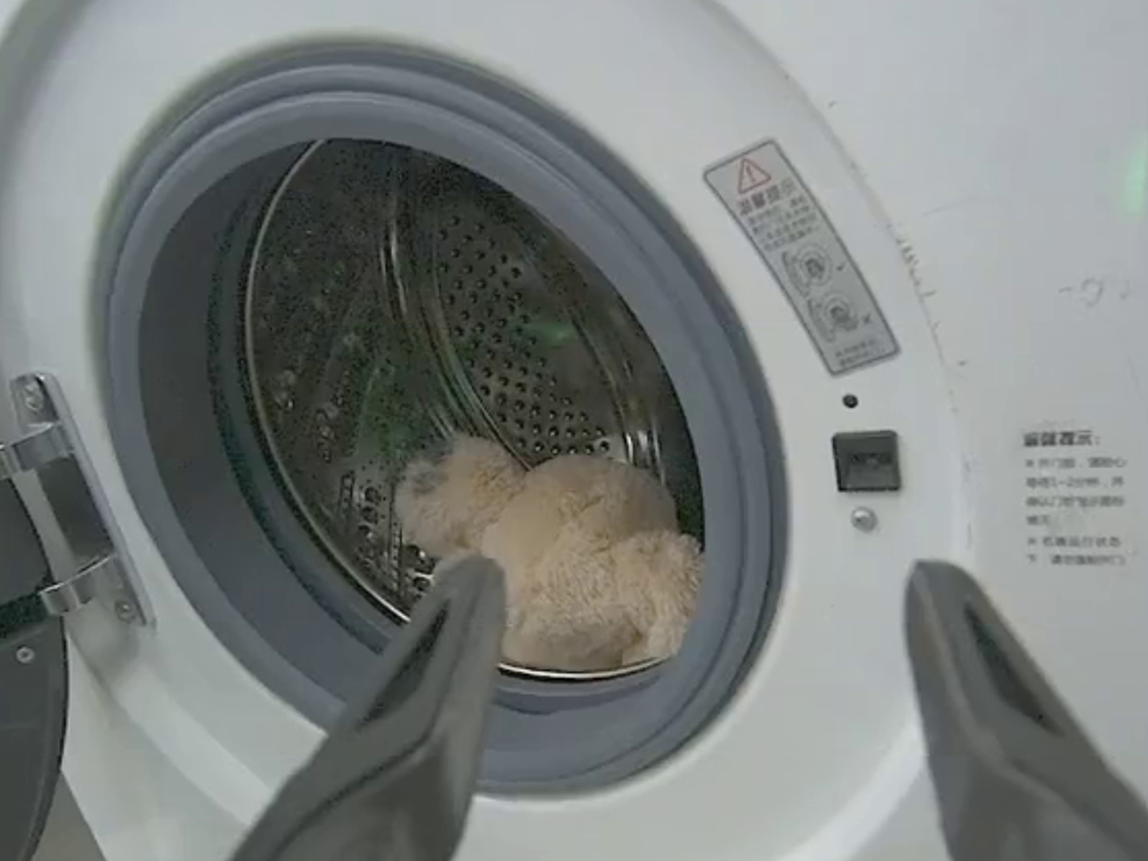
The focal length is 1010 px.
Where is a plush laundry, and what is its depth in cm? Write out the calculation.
Pixel: (571, 555)
Edge pixels: (532, 668), (557, 455)
Span in the image = sqrt((557 - 532)^2 + (668 - 455)^2) = 214 px
True span ≈ 12.0 cm
Depth = focal length * true span / span in the image = 1010 * 12.0 / 214 = 56.6 cm
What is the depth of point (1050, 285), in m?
0.291
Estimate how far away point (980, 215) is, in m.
0.290
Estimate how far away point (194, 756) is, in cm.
56.7
